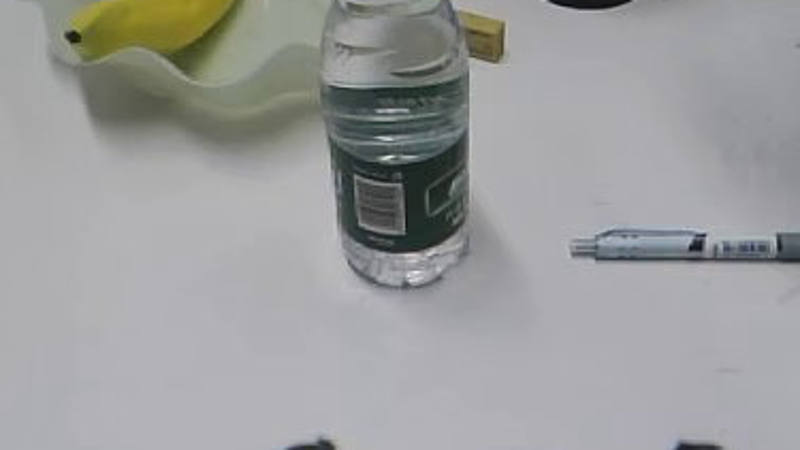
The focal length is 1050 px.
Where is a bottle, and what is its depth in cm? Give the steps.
Pixel: (393, 82)
Edges: (323, 85), (468, 85)
Size in pixels = 468 − 323 = 145 px
True size ≈ 5.6 cm
Depth = focal length × true size ÷ size in pixels = 1050 × 5.6 ÷ 145 = 40.6 cm
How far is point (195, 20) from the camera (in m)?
0.558
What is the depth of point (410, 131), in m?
0.399
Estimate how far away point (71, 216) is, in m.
0.492
